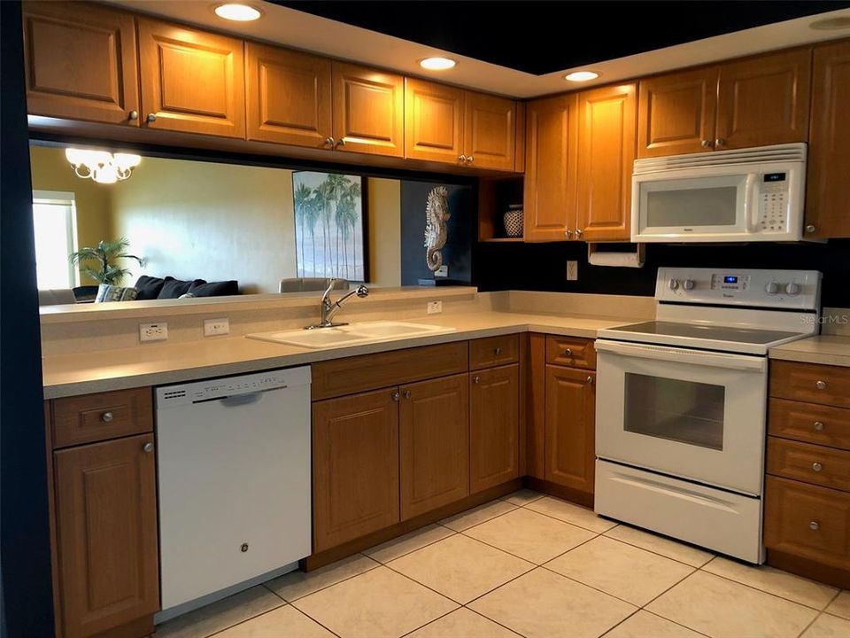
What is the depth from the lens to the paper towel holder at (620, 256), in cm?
346.7
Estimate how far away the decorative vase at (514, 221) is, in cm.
384.4
